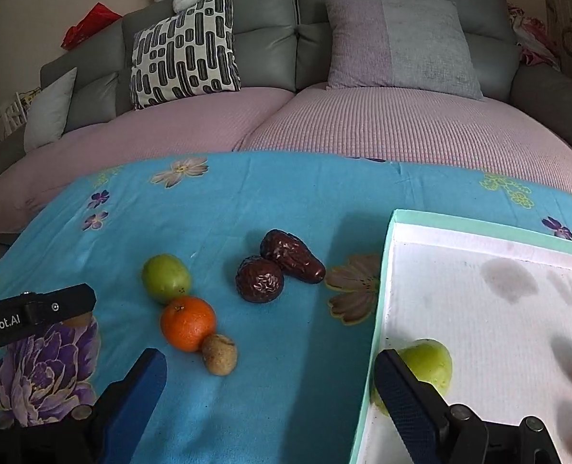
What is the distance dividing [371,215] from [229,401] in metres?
0.204

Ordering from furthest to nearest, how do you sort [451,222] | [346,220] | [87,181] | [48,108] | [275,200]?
1. [48,108]
2. [87,181]
3. [275,200]
4. [346,220]
5. [451,222]

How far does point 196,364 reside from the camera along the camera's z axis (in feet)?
0.568

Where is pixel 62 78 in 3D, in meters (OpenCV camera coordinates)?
(-1.056, -0.811, 0.981)

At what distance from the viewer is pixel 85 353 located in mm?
182

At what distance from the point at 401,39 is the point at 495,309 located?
69.7cm

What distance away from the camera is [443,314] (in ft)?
0.586

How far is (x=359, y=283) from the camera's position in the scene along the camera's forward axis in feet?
0.706

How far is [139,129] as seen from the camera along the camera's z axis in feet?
2.126

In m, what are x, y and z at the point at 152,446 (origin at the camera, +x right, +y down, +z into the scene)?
(-0.080, 0.127, 0.128)

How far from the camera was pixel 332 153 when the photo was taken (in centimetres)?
41.6

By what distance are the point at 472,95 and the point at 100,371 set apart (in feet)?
2.800

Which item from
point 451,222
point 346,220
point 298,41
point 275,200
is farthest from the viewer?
point 298,41

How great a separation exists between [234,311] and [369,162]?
0.250 m

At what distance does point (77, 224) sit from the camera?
0.335m

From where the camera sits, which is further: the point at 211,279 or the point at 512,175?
the point at 512,175

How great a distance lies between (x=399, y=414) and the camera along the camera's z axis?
8.0 centimetres

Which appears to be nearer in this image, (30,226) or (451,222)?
(451,222)

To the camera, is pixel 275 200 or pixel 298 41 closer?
pixel 275 200

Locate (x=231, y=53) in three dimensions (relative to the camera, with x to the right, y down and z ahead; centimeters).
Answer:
(-15.6, -56.3, 78.4)

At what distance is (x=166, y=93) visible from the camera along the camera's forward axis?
2.587 feet

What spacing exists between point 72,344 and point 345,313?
0.228 metres

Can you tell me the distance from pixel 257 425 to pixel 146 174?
387 millimetres
